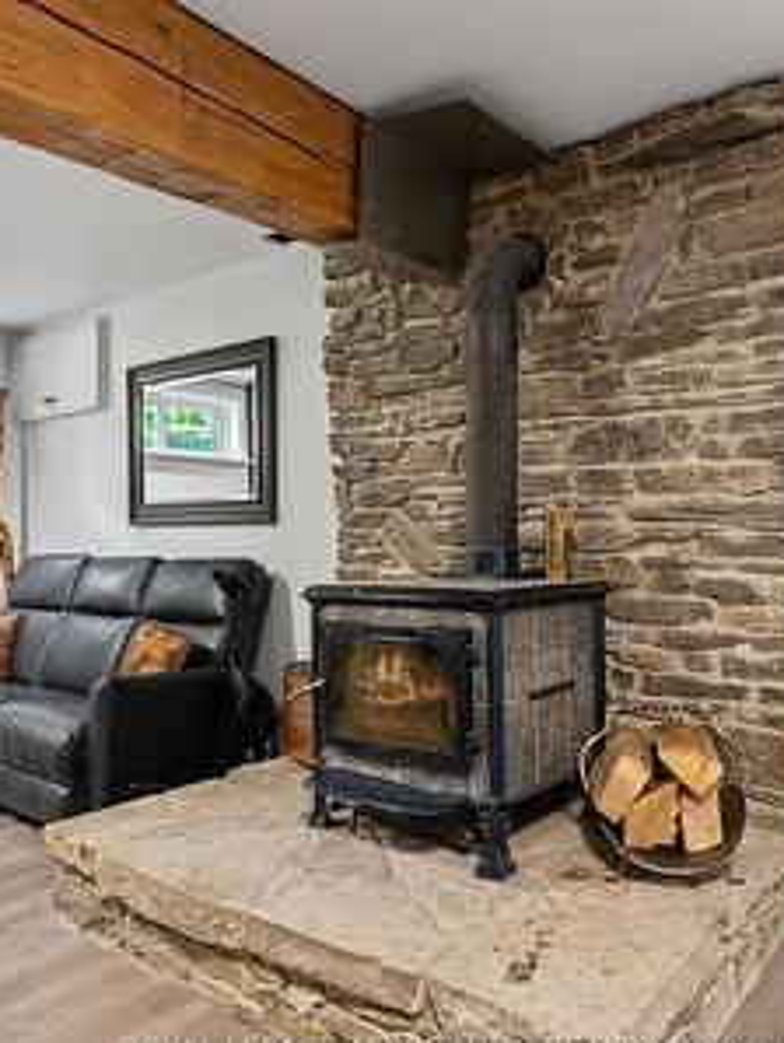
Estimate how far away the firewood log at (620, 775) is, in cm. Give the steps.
Edges: (642, 730), (599, 815)
Physical size: about 24.2 cm
Apparent size = sqrt((642 - 599)^2 + (815 - 730)^2) = 95 px
Focal length: about 830 px
Depth = focal length * physical size / apparent size = 830 * 24.2 / 95 = 211.4 cm
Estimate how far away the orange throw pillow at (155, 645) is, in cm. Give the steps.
Edges: (124, 647), (192, 647)
Physical size: about 27.0 cm
Apparent size = 192 - 124 = 68 px
Depth = focal length * physical size / apparent size = 830 * 27.0 / 68 = 329.6 cm
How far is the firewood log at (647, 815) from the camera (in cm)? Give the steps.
Edges: (654, 782), (654, 849)
Physical size: about 16.5 cm
Apparent size = 849 - 782 = 67 px
Depth = focal length * physical size / apparent size = 830 * 16.5 / 67 = 204.4 cm
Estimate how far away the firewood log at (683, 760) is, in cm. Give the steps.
Edges: (691, 724), (691, 795)
Physical size: about 17.9 cm
Apparent size = 795 - 724 = 71 px
Depth = focal length * physical size / apparent size = 830 * 17.9 / 71 = 209.3 cm
